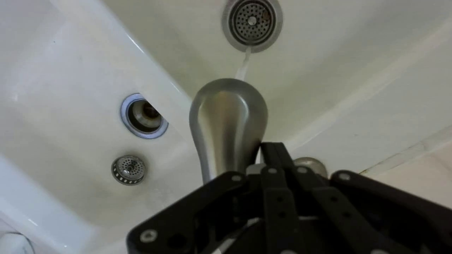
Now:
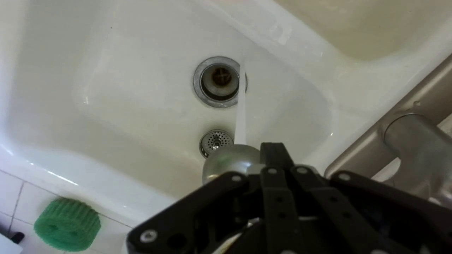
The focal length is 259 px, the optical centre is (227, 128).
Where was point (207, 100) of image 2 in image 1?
[130, 127]
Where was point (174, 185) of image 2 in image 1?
[76, 196]
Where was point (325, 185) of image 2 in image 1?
on the gripper
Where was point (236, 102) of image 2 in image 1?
[154, 136]
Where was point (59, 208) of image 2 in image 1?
out of view
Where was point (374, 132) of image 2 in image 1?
hidden
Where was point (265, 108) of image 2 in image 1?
[179, 149]
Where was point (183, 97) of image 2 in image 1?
[108, 118]
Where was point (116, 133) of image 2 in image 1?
[36, 133]
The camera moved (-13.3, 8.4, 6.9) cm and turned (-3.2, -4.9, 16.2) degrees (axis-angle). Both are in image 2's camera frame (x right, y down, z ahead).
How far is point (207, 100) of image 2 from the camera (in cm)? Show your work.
Same point in image 1: (130, 127)
Lens distortion: small
With the camera's turn undone = (130, 127) rotated by (3.2, 4.9, -16.2) degrees = (156, 136)
Shift in x = 156 - 207 = -51 px
Pixels from centre = 156 - 227 = -71 px
Depth = (focal length * move right - pixels from centre * move ahead) / shift = (259 * (-13.3) - (-71) * 6.9) / (-51) = (-3444.7 - (-489.9)) / (-51) = -2954.8 / (-51) = 57.9 cm
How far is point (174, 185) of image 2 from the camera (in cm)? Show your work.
Same point in image 1: (76, 196)
Lens distortion: small
With the camera's turn undone = (76, 196) rotated by (3.2, 4.9, -16.2) degrees = (127, 212)
Shift in x = 127 - 174 = -47 px
Pixels from centre = 127 - 227 = -100 px
Depth = (focal length * move right - pixels from centre * move ahead) / shift = (259 * (-13.3) - (-100) * 6.9) / (-47) = (-3444.7 - (-690)) / (-47) = -2754.7 / (-47) = 58.6 cm
